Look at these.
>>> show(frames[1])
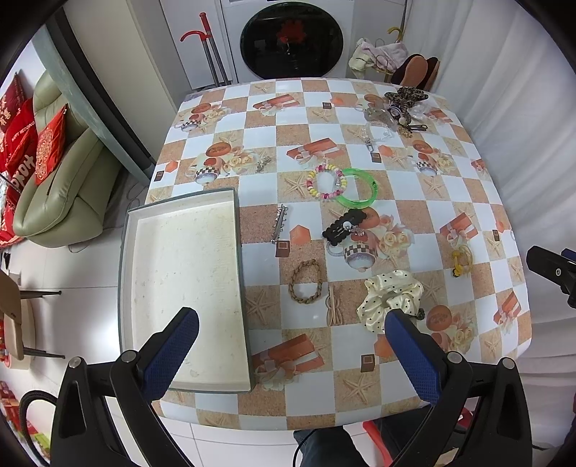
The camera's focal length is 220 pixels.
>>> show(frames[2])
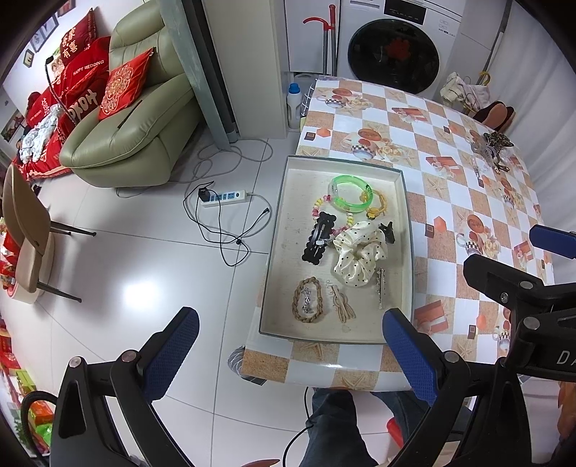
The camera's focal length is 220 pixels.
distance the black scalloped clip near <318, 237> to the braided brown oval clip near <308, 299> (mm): 93
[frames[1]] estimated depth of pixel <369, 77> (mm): 641
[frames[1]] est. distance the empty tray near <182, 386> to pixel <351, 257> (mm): 295
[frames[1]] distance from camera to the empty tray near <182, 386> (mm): 231
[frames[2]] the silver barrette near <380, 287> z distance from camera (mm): 309
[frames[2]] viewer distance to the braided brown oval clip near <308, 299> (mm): 311
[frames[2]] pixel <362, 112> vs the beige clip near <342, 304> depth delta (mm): 149
